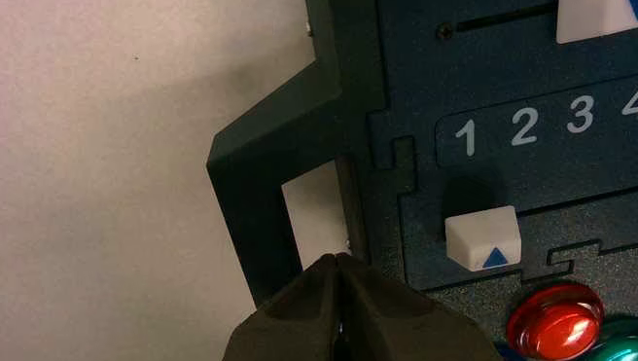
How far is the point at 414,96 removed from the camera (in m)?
0.100

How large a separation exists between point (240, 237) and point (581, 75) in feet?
0.305

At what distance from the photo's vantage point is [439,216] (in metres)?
0.116

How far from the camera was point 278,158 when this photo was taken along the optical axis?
0.103 meters

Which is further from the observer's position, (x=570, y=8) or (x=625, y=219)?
(x=625, y=219)

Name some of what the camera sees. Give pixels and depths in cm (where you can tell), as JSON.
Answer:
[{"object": "pale bench", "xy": [93, 195]}, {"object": "dark blue panel", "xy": [482, 57], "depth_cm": 9.7}]

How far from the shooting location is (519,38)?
9.6 centimetres

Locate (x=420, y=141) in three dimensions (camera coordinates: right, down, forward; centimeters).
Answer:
(2.5, -1.0, 10.5)

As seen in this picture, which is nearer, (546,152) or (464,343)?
(464,343)

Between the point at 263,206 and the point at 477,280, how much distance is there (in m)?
0.070

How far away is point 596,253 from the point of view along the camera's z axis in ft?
0.425

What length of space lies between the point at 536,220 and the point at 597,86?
39 millimetres

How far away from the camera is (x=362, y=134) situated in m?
0.103

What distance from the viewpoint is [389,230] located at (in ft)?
0.383

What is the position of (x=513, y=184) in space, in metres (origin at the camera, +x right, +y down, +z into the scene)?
(0.052, 0.001, 0.114)

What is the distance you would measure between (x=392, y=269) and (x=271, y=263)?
35 mm

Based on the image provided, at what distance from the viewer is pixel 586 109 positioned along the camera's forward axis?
0.106 meters

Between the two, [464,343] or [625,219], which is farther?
[625,219]
